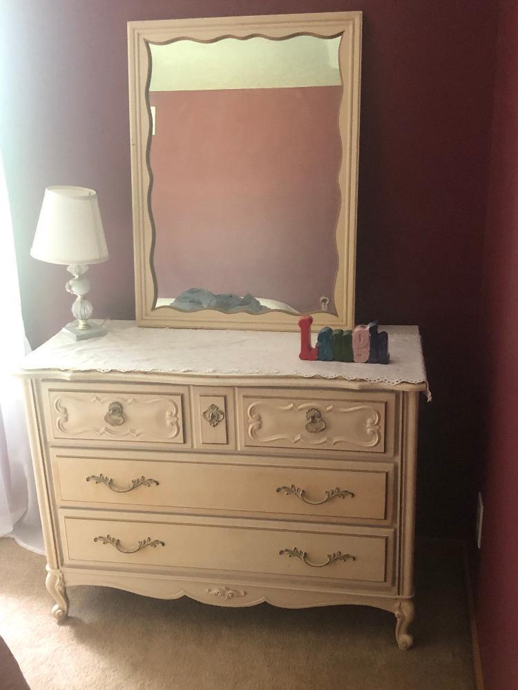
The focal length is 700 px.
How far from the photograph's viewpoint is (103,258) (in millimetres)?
2096

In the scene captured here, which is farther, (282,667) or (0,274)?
(0,274)

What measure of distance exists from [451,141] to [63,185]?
1.24m

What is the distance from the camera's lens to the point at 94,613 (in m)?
2.23

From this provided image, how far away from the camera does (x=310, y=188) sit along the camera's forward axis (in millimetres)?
2104

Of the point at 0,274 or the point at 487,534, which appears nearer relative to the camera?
the point at 487,534

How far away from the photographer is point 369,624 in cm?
215

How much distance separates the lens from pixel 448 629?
2.11 metres

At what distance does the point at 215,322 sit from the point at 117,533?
0.70 metres

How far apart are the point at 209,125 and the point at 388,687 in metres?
1.68

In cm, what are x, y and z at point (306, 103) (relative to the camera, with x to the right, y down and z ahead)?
(14, -71, 206)

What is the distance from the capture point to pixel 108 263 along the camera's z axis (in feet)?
7.72

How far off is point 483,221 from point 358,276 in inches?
16.0

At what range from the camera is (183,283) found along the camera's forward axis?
2.23 meters

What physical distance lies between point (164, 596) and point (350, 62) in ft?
5.45

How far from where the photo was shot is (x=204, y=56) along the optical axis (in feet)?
6.87

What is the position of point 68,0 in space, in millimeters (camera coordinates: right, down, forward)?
(-585, -1060, 2162)

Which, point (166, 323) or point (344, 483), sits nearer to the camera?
point (344, 483)

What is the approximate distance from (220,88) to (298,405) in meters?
0.98

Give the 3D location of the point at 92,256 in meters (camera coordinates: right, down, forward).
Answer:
(-0.49, -0.26, 2.06)

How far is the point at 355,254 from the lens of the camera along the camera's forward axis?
2111 mm
